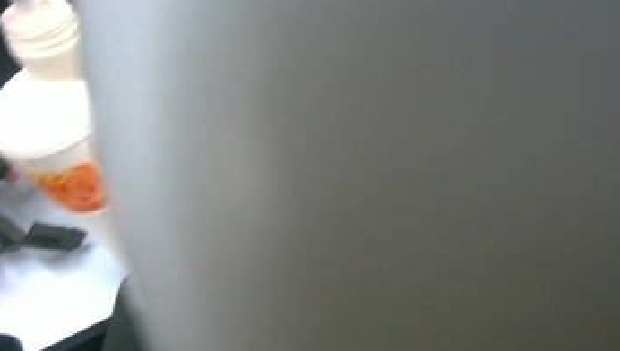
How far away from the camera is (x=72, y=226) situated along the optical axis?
1.173ft

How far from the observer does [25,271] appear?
1.101 ft

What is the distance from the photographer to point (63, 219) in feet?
1.188

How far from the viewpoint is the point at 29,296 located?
1.052 ft

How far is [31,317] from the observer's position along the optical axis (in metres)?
0.309

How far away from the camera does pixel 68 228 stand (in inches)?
13.13

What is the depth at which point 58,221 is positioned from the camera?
362 millimetres
